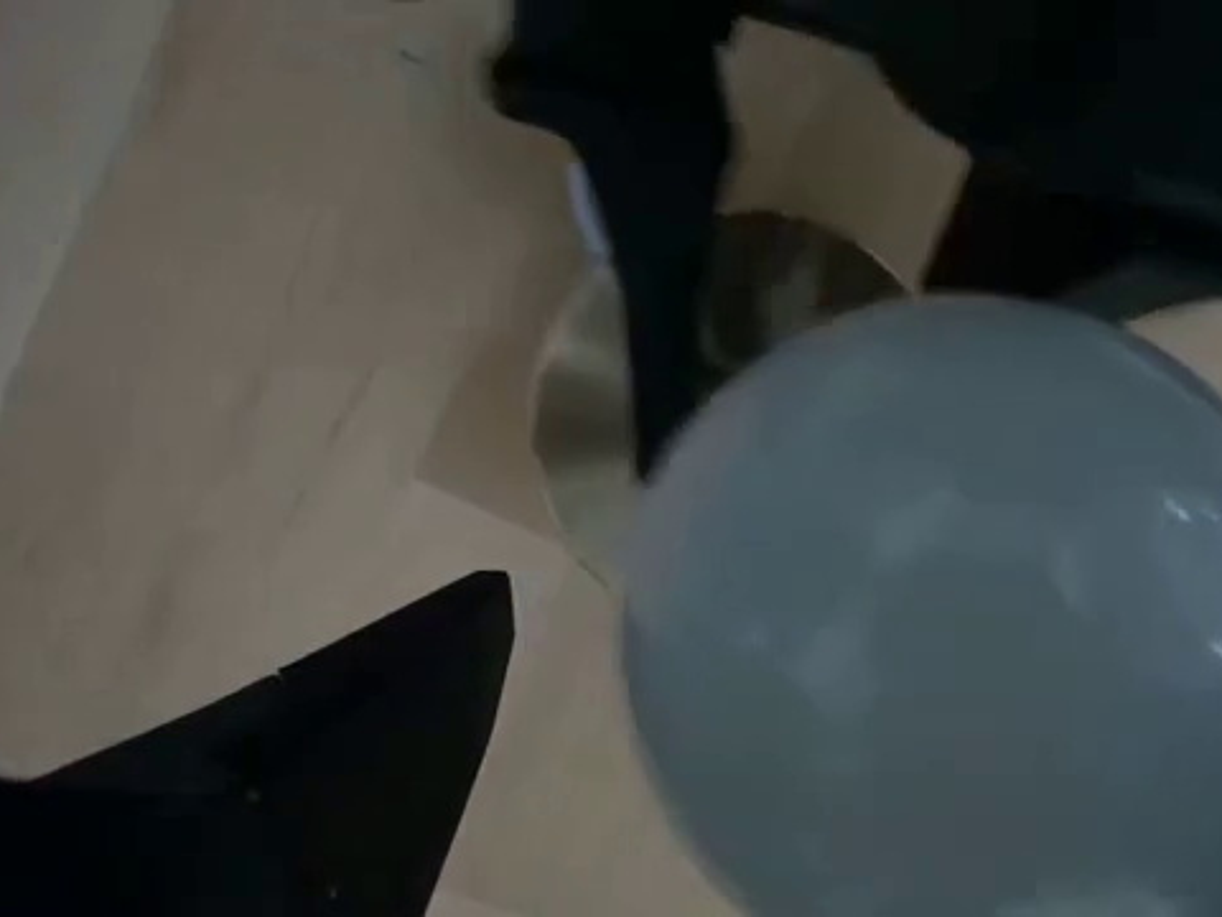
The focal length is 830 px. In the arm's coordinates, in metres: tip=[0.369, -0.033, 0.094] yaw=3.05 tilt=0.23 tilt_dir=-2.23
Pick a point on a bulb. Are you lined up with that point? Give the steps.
Bulb: at (991, 612)
Going straight down, the gripper lands at: (796, 602)
Gap right in the picture: about 0.004 m
Gap up in the picture: about 0.015 m
Picture right, in the arm's axes = (cos(yaw), sin(yaw)) = (cos(3.05), sin(3.05)) = (-0.996, 0.091)
Picture up, in the arm's axes = (-sin(yaw), cos(yaw)) = (-0.091, -0.996)
Move = gap right * picture right + gap up * picture up = 0.004 * (-0.996, 0.091) + 0.015 * (-0.091, -0.996) = (-0.005, -0.015) m
Target = tip + move = (0.369, -0.033) + (-0.005, -0.015) = (0.364, -0.048) m
Length of the move = sqrt((-0.005)^2 + (-0.015)^2) = 0.016 m
Lined up (within 0.02 m)? 0.016 < 0.02, so yes
